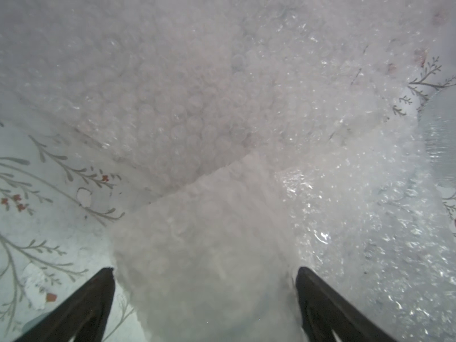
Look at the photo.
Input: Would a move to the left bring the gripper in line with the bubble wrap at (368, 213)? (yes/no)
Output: no
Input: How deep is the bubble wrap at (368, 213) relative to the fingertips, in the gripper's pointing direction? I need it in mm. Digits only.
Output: 57
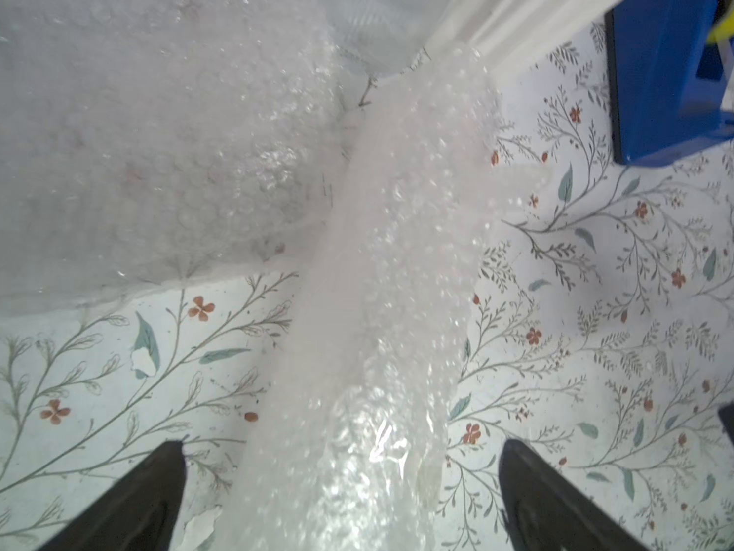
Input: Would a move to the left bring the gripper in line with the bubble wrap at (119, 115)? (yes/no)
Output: yes
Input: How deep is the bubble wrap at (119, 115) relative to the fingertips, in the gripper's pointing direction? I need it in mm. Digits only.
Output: 138
